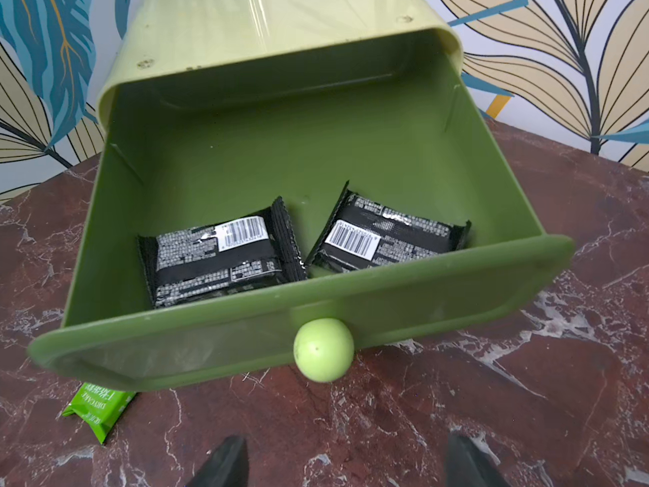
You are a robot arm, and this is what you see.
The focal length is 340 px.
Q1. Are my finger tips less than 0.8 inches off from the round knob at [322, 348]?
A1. Nope

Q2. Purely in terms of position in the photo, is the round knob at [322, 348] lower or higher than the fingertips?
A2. Higher

